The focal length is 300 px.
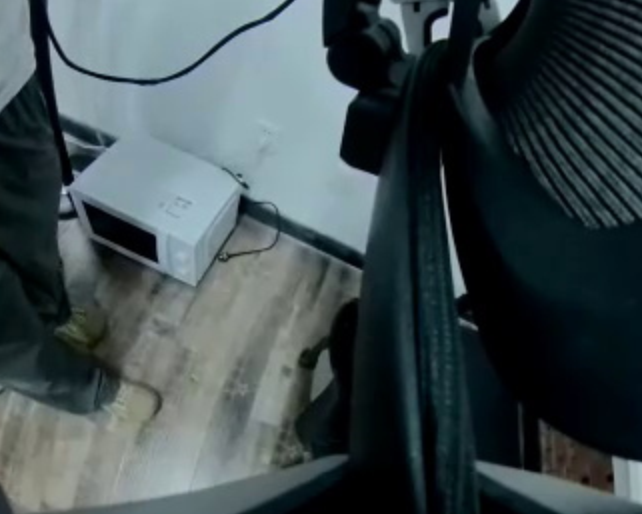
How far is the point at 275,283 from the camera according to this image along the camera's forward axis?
3.985 ft

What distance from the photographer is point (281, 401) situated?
3.203 feet

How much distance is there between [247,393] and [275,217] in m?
0.69

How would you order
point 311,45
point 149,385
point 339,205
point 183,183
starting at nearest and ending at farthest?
1. point 311,45
2. point 149,385
3. point 183,183
4. point 339,205

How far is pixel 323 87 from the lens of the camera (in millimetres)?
846

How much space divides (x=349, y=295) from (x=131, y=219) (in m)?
0.84

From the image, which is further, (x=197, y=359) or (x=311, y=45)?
(x=197, y=359)

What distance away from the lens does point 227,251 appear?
1.22 meters

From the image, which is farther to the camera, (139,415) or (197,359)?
(197,359)

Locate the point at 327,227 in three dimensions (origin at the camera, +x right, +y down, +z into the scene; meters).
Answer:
(0.023, -0.123, 1.264)

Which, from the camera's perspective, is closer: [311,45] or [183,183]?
[311,45]

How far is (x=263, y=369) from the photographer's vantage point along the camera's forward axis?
1021 mm

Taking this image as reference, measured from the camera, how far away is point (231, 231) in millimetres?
1247

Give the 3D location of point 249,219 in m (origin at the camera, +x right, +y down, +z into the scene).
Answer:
(-0.303, -0.160, 1.317)

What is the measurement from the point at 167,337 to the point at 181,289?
0.585ft

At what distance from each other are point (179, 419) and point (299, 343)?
479 millimetres

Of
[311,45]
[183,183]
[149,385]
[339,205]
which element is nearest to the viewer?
[311,45]

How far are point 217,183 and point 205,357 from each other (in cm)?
56.8

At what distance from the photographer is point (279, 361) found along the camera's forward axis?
3.453 ft

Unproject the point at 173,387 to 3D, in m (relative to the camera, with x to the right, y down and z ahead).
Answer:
(-0.483, 0.388, 0.903)

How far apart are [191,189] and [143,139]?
32.5 centimetres

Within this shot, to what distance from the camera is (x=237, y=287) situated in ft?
3.79

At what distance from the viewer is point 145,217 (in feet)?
2.90
